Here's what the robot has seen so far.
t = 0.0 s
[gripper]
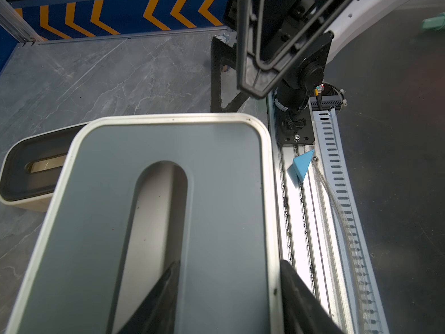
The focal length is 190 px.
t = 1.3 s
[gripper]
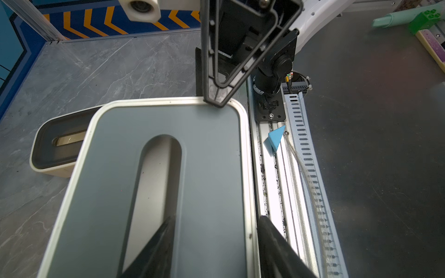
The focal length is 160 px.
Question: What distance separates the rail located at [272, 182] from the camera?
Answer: 32.6 cm

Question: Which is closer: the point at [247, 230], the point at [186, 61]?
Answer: the point at [247, 230]

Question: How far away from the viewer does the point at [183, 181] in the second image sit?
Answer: 10.3 cm

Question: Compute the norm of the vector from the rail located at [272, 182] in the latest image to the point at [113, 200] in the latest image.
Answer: 29.3 cm

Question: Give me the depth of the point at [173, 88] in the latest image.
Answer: 43.9 cm

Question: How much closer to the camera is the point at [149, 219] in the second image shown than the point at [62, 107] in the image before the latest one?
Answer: 37.0 cm

